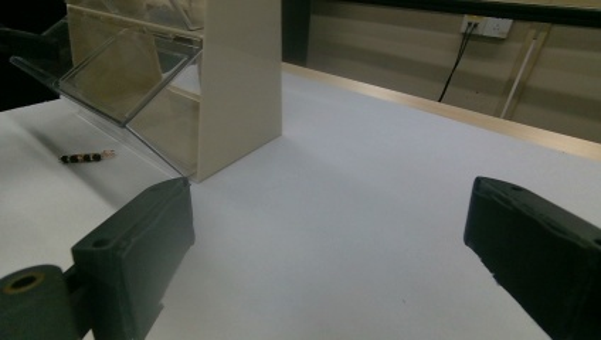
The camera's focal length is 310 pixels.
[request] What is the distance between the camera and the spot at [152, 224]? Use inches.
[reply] 2.7 in.
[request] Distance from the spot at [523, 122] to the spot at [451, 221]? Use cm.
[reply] ~139.1 cm
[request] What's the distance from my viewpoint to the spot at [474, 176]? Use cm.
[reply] Roughly 30.7 cm from the viewpoint.
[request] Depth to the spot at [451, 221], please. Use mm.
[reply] 253 mm.
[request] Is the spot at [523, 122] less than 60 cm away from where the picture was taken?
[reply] No
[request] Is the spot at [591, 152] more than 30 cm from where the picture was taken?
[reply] Yes
